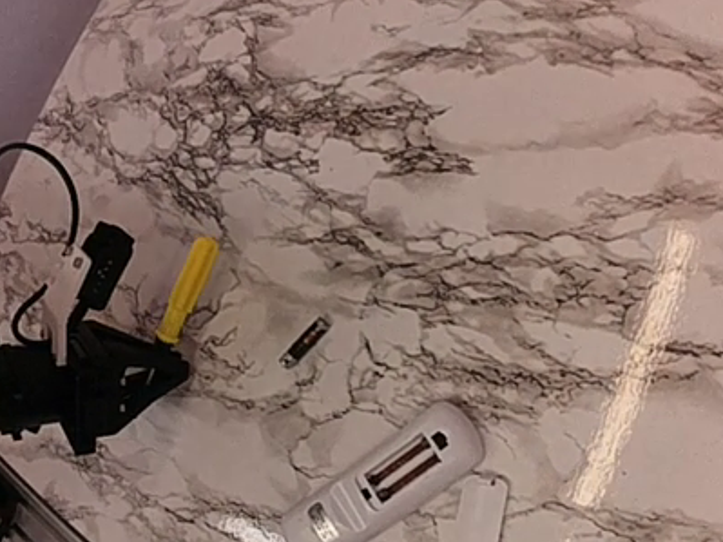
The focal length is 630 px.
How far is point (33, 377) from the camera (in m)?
0.368
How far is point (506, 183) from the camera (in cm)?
39.5
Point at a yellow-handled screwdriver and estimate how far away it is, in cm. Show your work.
Pixel: (202, 256)
Endpoints: (165, 341), (211, 238)
Span in the image = √((211 - 165)² + (341 - 238)²) = 113 px
Actual span ≈ 8.2 cm
Distance from the camera = focal length · actual span / span in the image = 630 · 8.2 / 113 = 45.7 cm
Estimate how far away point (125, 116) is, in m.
0.588
